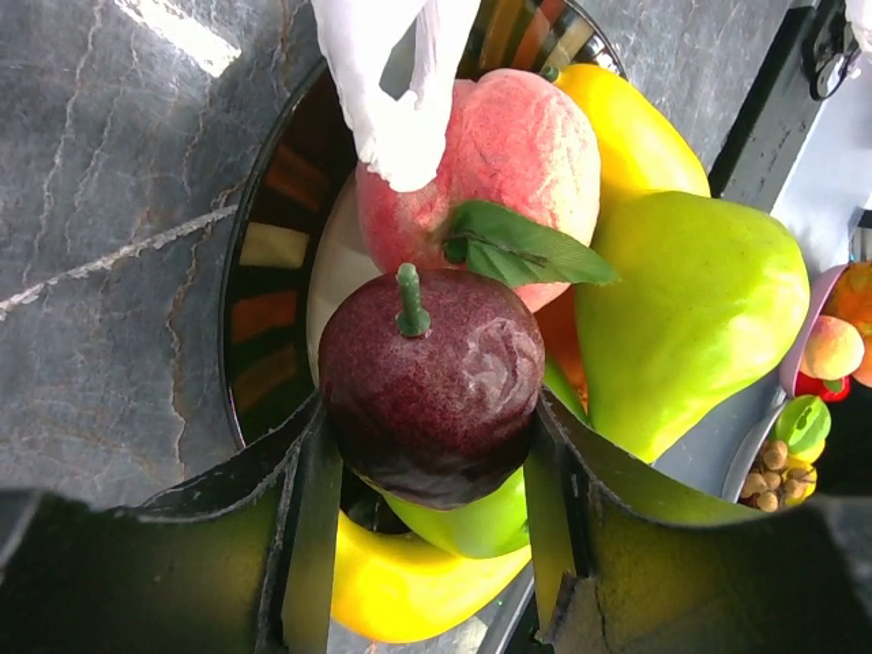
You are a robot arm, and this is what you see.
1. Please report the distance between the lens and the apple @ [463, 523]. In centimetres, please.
16.2 centimetres.
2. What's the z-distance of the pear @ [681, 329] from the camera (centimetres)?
14.2 centimetres.
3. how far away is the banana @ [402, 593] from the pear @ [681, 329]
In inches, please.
4.9 inches.
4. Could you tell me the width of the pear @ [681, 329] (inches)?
2.7 inches.
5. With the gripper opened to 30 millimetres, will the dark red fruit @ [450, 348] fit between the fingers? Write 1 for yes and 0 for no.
0
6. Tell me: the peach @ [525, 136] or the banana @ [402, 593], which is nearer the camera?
The peach.
